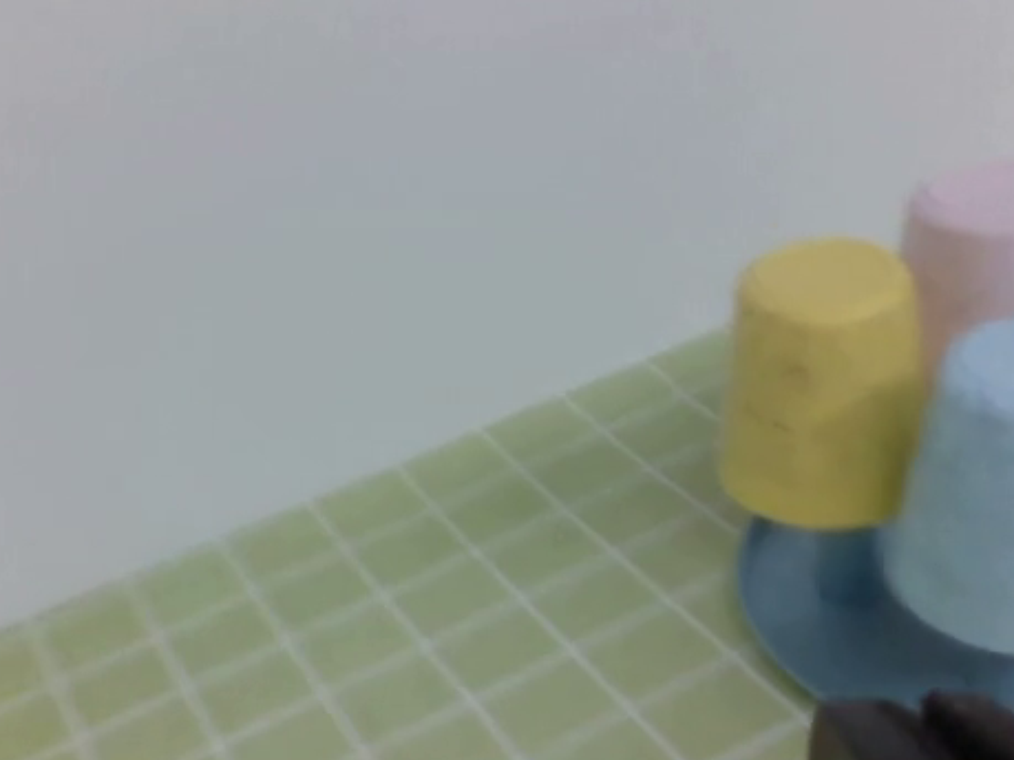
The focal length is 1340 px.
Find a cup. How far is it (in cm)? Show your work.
Position in the image: (990, 544)
Opposite edges: (989, 323), (989, 650)
Size in pixels = 650 - 323 = 327 px
Actual size: about 10.7 cm
Distance from the camera = focal length * actual size / size in pixels = 1340 * 10.7 / 327 = 43.8 cm
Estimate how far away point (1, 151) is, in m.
0.512
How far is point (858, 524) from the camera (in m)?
0.491
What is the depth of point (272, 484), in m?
0.641
